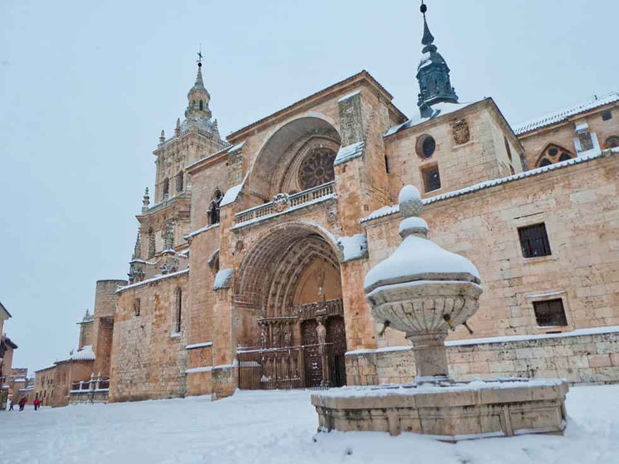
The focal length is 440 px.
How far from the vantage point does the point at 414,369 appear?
411 inches

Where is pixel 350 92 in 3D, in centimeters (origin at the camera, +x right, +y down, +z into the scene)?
(145, -498, 1553)

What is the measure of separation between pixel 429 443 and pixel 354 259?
8.77 m

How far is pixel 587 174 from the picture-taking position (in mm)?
9219

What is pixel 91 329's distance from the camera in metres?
36.7

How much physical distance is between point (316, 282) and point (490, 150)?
312 inches

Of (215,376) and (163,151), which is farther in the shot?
(163,151)

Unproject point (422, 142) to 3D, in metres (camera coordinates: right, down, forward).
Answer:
(3.98, -3.13, 15.31)

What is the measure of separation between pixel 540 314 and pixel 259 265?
10.0 metres

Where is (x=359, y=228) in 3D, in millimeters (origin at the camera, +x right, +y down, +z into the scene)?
(1518, -97, 13336)

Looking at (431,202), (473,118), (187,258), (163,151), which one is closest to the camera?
(431,202)

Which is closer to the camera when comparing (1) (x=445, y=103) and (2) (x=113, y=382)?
(1) (x=445, y=103)

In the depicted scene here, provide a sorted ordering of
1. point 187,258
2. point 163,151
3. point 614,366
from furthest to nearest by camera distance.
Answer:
point 163,151
point 187,258
point 614,366

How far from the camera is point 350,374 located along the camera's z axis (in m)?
11.7

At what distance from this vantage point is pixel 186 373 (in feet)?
58.6

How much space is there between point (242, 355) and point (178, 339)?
5304 millimetres

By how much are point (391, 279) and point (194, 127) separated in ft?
122

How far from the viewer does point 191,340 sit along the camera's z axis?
1827 cm

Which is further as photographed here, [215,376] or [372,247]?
[215,376]

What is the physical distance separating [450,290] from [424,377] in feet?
3.61

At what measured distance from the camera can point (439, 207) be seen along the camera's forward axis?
10.9 meters

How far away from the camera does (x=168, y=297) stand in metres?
20.5

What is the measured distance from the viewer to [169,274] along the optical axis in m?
20.9
